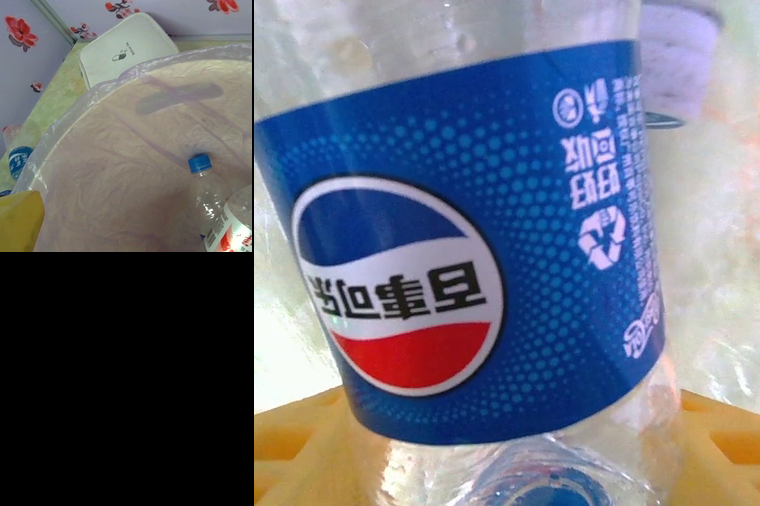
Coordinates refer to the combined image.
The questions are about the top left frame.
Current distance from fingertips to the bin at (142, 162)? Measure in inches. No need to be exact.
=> 8 inches in a straight line.
